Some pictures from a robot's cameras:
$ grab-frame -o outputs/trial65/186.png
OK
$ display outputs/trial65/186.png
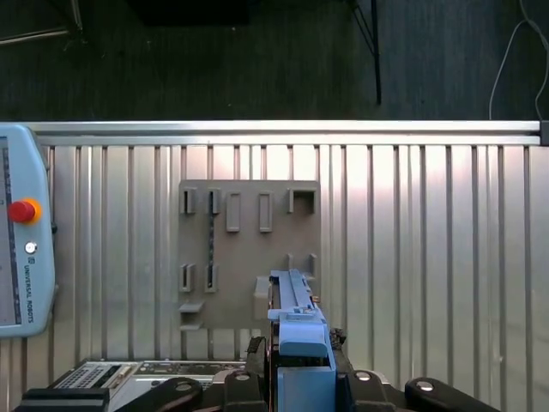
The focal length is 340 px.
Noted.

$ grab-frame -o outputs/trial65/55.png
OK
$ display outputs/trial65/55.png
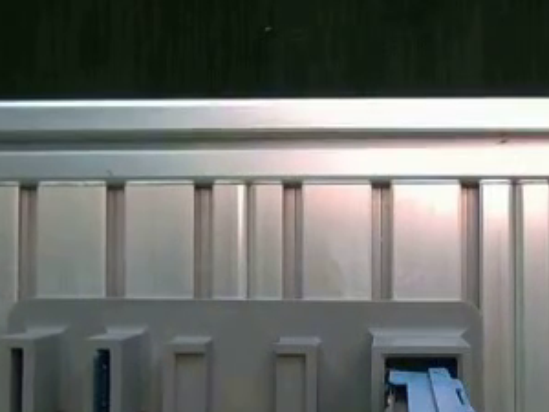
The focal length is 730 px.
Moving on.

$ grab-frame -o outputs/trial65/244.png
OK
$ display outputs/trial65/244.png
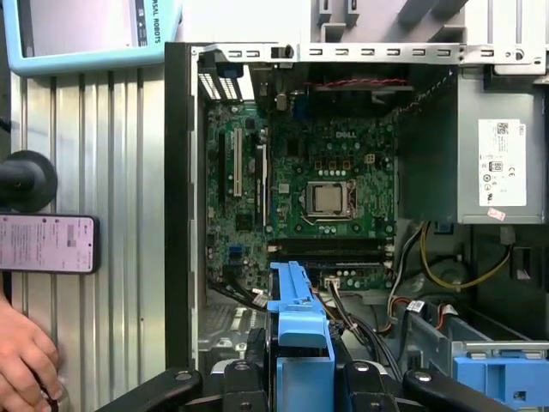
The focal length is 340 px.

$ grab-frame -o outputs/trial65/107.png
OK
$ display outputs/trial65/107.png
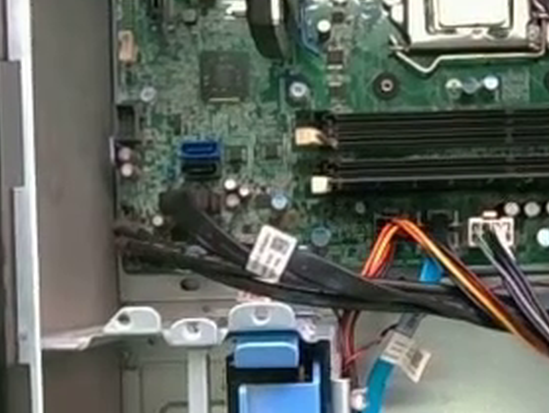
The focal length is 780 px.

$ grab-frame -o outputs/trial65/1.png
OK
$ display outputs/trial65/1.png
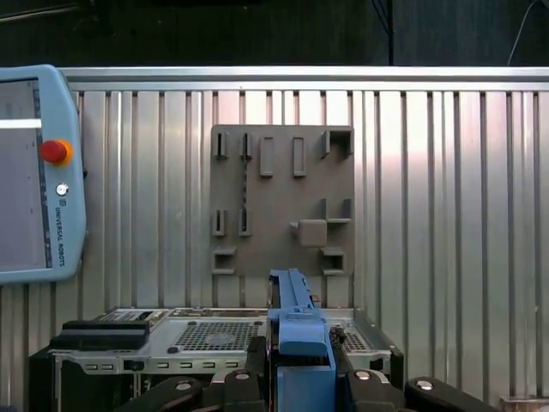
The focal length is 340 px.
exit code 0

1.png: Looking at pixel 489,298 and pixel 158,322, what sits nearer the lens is pixel 158,322.
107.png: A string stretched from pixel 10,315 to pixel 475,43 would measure 235 millimeters.
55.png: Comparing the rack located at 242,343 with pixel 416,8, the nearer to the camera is the rack located at 242,343.
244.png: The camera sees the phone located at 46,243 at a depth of 448 millimeters.
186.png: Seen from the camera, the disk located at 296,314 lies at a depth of 145 millimeters.
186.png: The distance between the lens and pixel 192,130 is 503 millimeters.
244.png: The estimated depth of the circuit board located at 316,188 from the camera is 437 millimeters.
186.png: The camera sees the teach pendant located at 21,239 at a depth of 460 millimeters.
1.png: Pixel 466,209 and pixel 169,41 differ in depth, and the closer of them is pixel 466,209.
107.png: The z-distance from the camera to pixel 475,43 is 345 millimeters.
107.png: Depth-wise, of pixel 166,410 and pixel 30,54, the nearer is pixel 30,54.
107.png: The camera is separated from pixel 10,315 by 197 millimeters.
